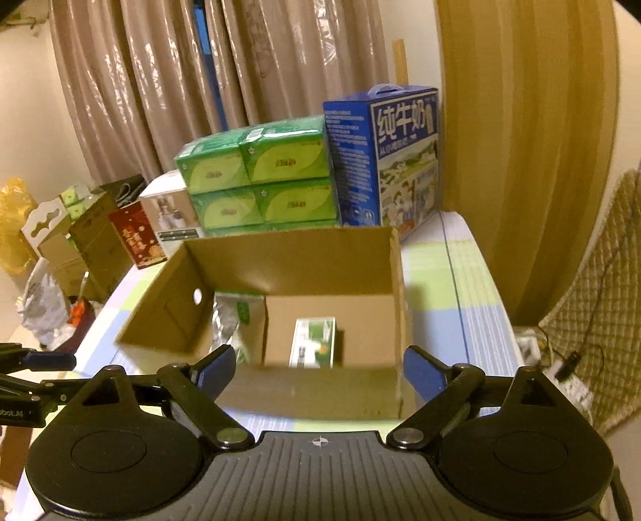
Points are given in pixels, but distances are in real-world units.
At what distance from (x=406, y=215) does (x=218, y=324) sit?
39.3cm

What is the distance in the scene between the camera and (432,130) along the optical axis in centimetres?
51.7

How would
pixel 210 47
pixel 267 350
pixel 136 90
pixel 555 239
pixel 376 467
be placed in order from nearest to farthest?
pixel 376 467 → pixel 267 350 → pixel 555 239 → pixel 210 47 → pixel 136 90

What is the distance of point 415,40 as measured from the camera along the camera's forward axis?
57.2cm

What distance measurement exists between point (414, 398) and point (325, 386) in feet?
0.413

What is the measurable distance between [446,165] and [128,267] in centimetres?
143.6

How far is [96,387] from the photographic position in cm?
6.5

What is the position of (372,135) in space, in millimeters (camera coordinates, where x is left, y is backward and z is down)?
(-79, -408, -212)

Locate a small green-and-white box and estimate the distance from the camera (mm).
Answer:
(315, 341), 411 mm

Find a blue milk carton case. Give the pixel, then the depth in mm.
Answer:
[385,160], 449 mm

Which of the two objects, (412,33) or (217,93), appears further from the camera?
(217,93)

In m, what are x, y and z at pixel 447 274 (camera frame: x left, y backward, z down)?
(-0.226, -0.497, -0.006)

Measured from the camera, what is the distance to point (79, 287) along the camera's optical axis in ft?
3.376

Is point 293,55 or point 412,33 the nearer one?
point 412,33

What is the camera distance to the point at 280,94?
1.218m

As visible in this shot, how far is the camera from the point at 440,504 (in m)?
0.037

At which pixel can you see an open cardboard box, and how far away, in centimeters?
[313, 395], 29.2 centimeters

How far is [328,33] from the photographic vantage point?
100.0 centimetres

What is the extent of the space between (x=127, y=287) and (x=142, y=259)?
0.077 m

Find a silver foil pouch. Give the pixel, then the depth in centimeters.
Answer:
[226, 321], 43.4 centimeters

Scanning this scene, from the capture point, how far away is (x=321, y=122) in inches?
17.25
